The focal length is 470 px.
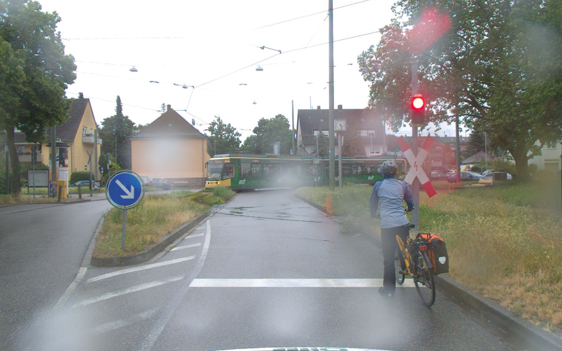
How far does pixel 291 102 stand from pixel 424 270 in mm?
64777

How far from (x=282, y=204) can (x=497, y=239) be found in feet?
54.6

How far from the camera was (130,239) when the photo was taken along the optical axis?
397 inches

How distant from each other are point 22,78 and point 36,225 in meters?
18.1

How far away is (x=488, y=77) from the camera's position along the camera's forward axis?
33827 millimetres

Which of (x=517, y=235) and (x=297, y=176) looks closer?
(x=517, y=235)

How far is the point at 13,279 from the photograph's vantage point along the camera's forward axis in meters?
7.57

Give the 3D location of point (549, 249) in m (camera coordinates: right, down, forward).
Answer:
(3.62, 1.00, 6.49)

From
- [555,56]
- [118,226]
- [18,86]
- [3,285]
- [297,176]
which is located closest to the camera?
[3,285]

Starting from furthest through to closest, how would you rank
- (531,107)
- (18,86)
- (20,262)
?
(531,107) > (18,86) > (20,262)

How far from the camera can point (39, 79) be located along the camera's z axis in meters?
27.7

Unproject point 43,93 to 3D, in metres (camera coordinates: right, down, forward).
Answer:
(-14.40, -4.48, 28.05)

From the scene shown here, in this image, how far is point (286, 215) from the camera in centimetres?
1727

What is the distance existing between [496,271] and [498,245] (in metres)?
0.70

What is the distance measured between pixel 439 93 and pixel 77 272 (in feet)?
111

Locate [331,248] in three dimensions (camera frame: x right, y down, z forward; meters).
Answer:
(0.93, 1.46, 9.52)

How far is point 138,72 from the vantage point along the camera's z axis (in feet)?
117

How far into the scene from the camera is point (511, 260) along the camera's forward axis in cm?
680

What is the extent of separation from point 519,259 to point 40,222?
25.2 feet

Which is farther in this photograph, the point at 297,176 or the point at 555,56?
the point at 297,176

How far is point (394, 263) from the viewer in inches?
237

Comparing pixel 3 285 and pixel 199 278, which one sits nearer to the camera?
pixel 3 285

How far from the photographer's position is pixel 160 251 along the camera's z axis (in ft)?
29.3
